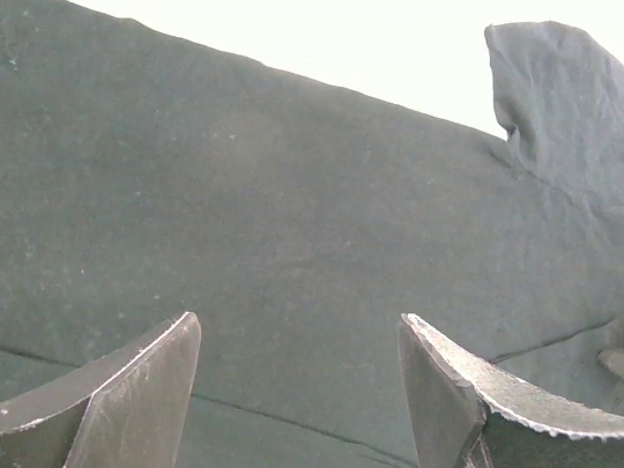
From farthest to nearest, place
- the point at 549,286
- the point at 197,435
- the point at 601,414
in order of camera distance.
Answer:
the point at 549,286 > the point at 197,435 > the point at 601,414

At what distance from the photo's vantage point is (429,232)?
0.36 meters

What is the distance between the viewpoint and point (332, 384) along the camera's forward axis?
1.067 feet

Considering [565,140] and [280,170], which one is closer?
[280,170]

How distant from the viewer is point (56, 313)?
257 millimetres

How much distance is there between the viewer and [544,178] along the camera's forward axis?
0.41 metres

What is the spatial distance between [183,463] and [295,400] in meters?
0.08

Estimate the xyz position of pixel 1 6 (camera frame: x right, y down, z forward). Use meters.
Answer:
(-0.168, -0.123, 0.249)

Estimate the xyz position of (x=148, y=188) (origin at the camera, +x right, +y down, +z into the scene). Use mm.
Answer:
(-100, -27, 277)

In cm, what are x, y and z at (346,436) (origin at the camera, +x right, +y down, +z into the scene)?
(2.5, 15.1, 33.1)

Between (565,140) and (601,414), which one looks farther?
(565,140)

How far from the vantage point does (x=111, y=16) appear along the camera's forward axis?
0.885 feet

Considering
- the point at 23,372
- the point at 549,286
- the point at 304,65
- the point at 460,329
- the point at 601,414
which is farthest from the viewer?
the point at 549,286

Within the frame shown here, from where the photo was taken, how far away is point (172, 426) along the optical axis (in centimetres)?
12.0

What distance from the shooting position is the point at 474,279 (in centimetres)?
37.7

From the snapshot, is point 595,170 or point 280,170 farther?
point 595,170

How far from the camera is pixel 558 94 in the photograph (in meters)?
0.41

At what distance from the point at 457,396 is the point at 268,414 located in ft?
0.80

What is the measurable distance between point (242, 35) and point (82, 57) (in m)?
0.10

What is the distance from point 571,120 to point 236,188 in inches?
13.02

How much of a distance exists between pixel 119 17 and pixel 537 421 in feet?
0.98

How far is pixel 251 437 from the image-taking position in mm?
300

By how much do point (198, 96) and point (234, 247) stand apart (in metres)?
0.10
